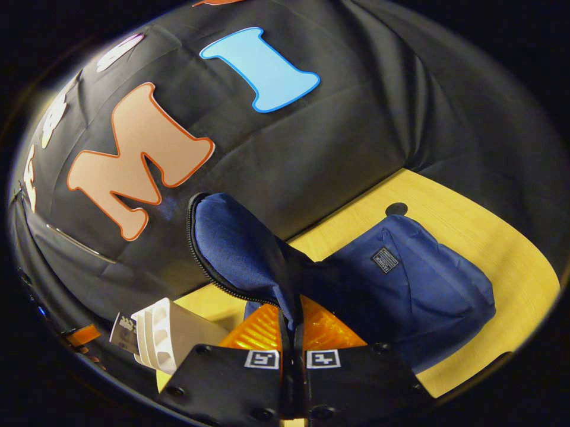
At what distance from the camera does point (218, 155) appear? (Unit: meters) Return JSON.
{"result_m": 0.330}
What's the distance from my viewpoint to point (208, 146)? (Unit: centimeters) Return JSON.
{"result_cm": 31.4}
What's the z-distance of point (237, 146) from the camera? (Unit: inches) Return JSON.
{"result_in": 12.9}
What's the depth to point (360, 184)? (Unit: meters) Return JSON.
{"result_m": 0.437}
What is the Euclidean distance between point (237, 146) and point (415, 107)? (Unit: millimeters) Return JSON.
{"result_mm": 411}
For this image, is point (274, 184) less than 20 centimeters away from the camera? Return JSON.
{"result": false}
